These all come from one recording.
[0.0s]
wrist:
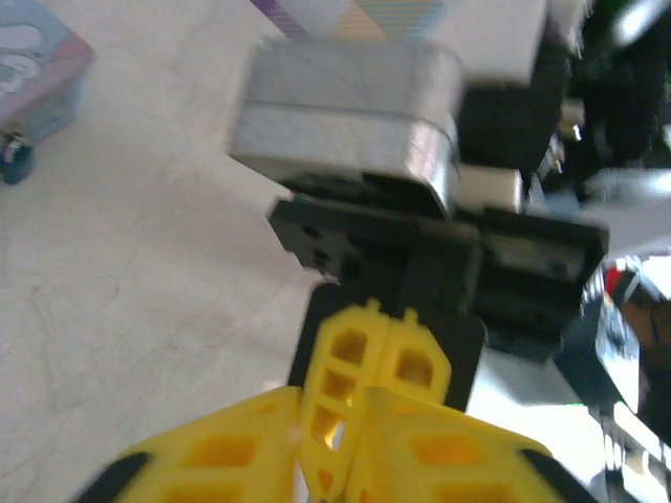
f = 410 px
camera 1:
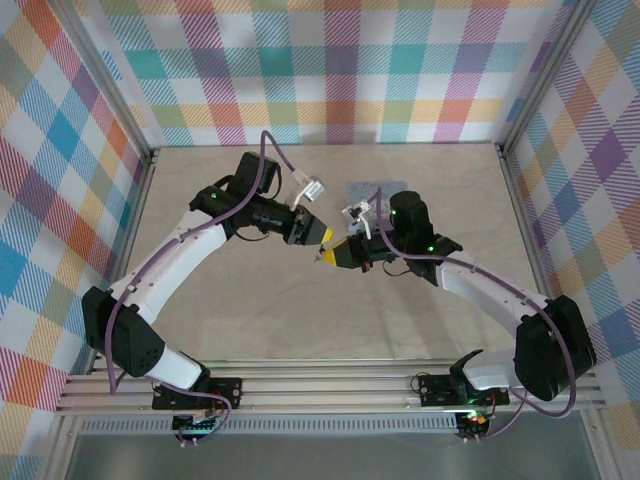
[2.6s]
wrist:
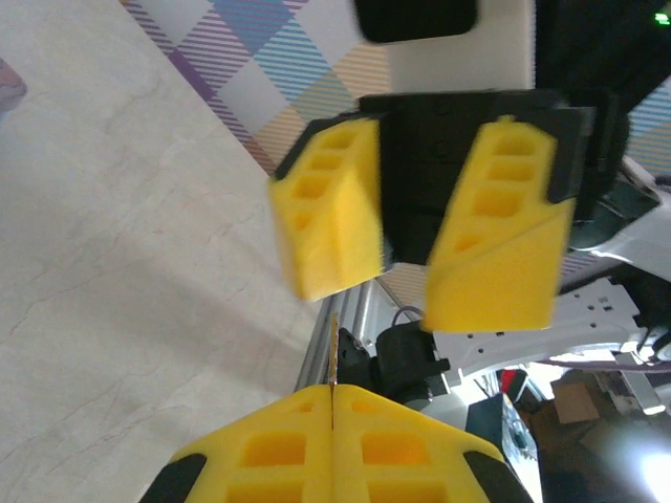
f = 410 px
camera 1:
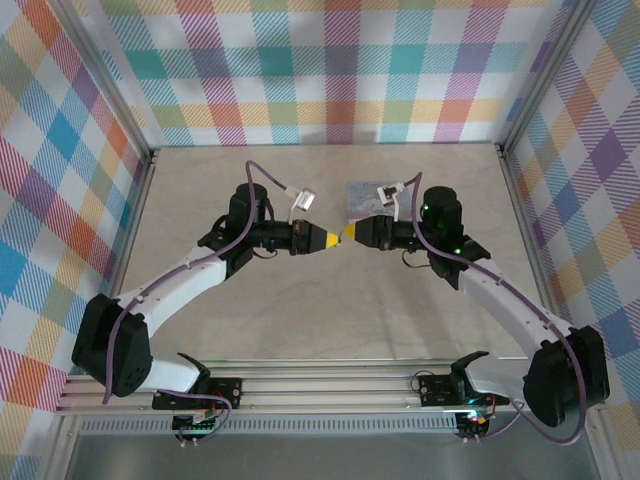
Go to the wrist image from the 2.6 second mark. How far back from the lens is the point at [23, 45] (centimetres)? 39.6
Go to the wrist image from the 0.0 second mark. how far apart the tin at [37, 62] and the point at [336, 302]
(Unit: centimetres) 30.1
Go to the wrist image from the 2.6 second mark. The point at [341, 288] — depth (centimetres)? 12.4
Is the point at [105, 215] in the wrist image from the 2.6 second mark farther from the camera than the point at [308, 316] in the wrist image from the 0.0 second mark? Yep.
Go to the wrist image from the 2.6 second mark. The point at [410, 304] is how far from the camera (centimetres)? 82.5
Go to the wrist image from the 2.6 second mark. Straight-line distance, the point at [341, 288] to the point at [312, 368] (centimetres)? 40.8
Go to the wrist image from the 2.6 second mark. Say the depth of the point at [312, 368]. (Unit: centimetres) 50.9
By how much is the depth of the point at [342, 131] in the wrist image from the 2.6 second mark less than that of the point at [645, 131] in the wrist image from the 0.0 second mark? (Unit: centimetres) 2.8
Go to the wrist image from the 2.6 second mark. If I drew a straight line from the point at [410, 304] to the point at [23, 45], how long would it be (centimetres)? 69.8
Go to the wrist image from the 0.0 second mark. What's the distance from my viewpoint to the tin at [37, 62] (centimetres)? 28.5
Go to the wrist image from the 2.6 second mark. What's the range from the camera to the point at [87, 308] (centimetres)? 32.3
